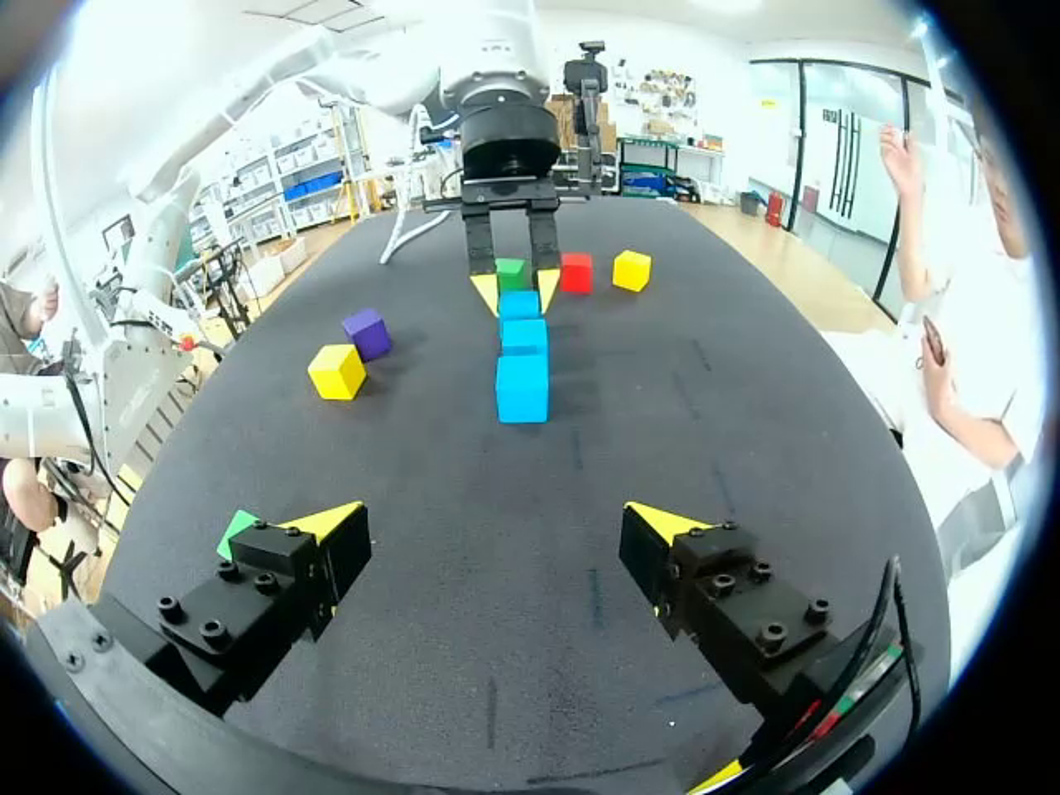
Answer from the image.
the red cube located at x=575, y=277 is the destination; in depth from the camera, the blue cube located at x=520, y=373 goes farther
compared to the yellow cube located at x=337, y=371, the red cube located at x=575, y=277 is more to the right in this shot.
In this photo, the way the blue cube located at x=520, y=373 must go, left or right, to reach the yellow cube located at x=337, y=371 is left.
